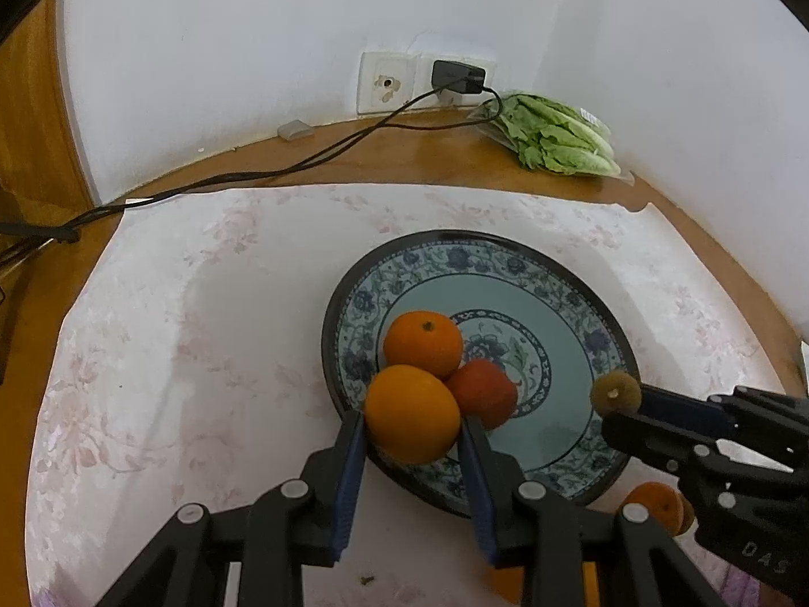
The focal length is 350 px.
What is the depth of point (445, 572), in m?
0.117
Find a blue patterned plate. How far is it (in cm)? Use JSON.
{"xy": [567, 298], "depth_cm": 21.2}
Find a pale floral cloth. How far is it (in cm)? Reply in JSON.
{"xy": [195, 343], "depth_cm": 16.1}
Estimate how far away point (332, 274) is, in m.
0.209
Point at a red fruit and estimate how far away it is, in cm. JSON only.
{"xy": [484, 392], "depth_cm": 13.7}
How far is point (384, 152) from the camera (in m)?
0.334
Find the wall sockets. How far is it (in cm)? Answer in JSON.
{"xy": [387, 83], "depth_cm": 37.4}
